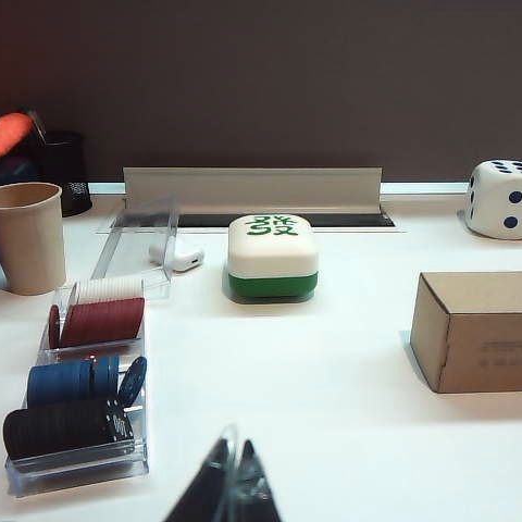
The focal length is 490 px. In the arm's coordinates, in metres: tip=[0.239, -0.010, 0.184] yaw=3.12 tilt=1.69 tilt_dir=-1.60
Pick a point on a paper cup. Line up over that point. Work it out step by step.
Paper cup: pixel (22, 212)
Going straight down, the gripper lands: below the picture
Error right in the picture: about -0.230 m
Error up in the picture: about 0.356 m
Picture right, in the arm's axes = (cos(yaw), sin(yaw)) = (cos(3.12), sin(3.12)) = (-1.000, 0.022)
Picture up, in the arm's axes = (-sin(yaw), cos(yaw)) = (-0.022, -1.000)
Move = error right * picture right + error up * picture up = -0.230 * (-1.000, 0.022) + 0.356 * (-0.022, -1.000) = (0.222, -0.361) m
Goal = tip + move = (0.239, -0.010) + (0.222, -0.361) = (0.461, -0.371) m
Length of the move = sqrt(0.222^2 + (-0.361)^2) = 0.424 m
Already lined up (within 0.02 m)? 0.424 >= 0.02, so no
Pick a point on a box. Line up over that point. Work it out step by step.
Box: pixel (491, 331)
Going straight down, the gripper lands: below the picture
Error right in the picture: about 0.148 m
Error up in the picture: about 0.226 m
Picture right, in the arm's axes = (cos(yaw), sin(yaw)) = (cos(3.12), sin(3.12)) = (-1.000, 0.022)
Picture up, in the arm's axes = (-sin(yaw), cos(yaw)) = (-0.022, -1.000)
Move = error right * picture right + error up * picture up = 0.148 * (-1.000, 0.022) + 0.226 * (-0.022, -1.000) = (-0.153, -0.223) m
Goal = tip + move = (0.239, -0.010) + (-0.153, -0.223) = (0.086, -0.233) m
Length of the move = sqrt((-0.153)^2 + (-0.223)^2) = 0.270 m
Already lined up (within 0.02 m)? 0.270 >= 0.02, so no
